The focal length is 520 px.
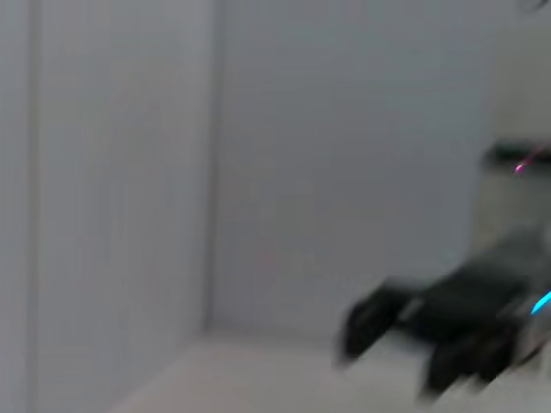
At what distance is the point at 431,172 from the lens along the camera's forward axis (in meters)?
0.690

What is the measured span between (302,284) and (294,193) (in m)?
0.132

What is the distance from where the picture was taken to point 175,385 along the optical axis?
0.658 meters

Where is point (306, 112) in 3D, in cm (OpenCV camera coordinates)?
(5.1, -13.2, 71.3)

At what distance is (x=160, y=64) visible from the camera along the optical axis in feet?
1.987

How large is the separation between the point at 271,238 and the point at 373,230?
14.3cm

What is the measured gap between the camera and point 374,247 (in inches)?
28.29

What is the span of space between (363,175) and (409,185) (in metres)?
0.061

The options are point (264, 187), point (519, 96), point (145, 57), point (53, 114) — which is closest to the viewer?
point (53, 114)

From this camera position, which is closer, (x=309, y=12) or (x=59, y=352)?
(x=59, y=352)

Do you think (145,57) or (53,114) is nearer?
(53,114)

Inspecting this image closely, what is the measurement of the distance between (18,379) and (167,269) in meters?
0.254

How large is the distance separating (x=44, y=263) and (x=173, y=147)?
248mm

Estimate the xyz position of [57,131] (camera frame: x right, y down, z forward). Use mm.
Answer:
(-182, -66, 452)

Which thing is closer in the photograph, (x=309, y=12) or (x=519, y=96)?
(x=309, y=12)

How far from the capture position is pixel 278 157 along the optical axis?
2.400 ft

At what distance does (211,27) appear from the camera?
71.7cm

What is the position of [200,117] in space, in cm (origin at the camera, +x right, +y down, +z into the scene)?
(-9.4, -12.4, 71.1)

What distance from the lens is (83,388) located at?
528 millimetres

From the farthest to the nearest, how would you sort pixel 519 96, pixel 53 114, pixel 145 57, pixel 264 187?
pixel 519 96, pixel 264 187, pixel 145 57, pixel 53 114

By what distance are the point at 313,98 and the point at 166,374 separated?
0.413m

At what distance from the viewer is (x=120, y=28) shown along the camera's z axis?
1.721 feet

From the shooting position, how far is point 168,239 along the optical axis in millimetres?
664
